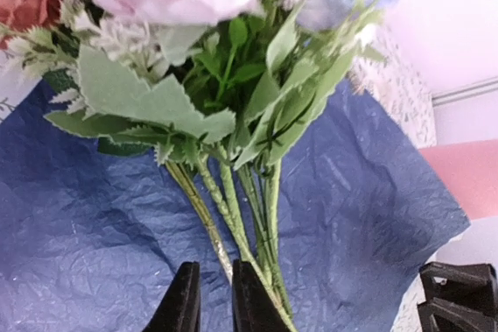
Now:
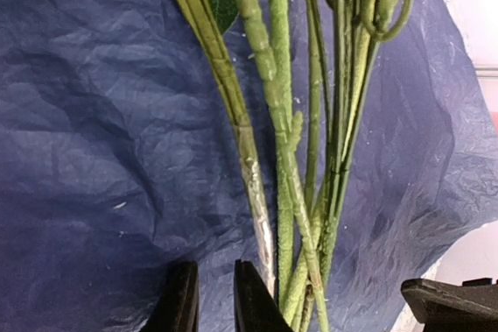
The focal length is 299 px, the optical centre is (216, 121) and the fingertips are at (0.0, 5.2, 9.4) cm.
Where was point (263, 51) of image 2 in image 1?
[213, 190]
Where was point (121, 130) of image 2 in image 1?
[151, 237]
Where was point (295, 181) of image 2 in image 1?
[245, 247]
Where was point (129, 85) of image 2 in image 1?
[151, 215]
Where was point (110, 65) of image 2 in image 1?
[140, 207]
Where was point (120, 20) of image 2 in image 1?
[140, 183]
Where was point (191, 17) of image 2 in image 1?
[175, 175]
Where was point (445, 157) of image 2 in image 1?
[388, 199]
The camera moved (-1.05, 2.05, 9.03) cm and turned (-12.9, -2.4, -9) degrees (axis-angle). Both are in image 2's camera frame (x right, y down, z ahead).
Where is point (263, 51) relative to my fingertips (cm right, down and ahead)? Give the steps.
In image 1: (213, 190)
Lens distortion: small
Without the rotation = (213, 190) rotated by (12.9, 2.4, 9) degrees = (220, 121)
Shift in y = 121 − 51 = 70 px
Pixels from centre = 121 − 121 = 0 px
Depth = (focal length × move down − pixels from centre × move ahead) / shift = (299 × 2.05 − 0 × 9.03) / 70 = (612.95 − 0) / 70 = 612.95 / 70 = 8.8 cm
Right of the camera = (x − centre x) × depth / focal length = (263 − 216) × 8.8 / 299 = 1.4 cm
Down from the camera = (y − centre y) × depth / focal length = (51 − 121) × 8.8 / 299 = -2.1 cm
From the fingertips = (right, down, depth) − fingertips = (1.4, -2.1, 8.8) − (0.0, 5.2, 9.4) = (1.4, -7.3, -0.6) cm
If I closed now, would that point be between the fingertips? no
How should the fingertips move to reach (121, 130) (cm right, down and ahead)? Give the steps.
In image 1: (151, 237)
Lens distortion: too large to triangulate
Depth by eye ≈ 8.1 cm
Right of the camera = (x − centre x) × depth / focal length = (121 − 216) × 8.1 / 299 = -2.6 cm
Down from the camera = (y − centre y) × depth / focal length = (130 − 121) × 8.1 / 299 = 0.2 cm
From the fingertips = (right, down, depth) − fingertips = (-2.6, 0.2, 8.1) − (0.0, 5.2, 9.4) = (-2.6, -5.0, -1.3) cm
If I closed now, would that point be between the fingertips? no
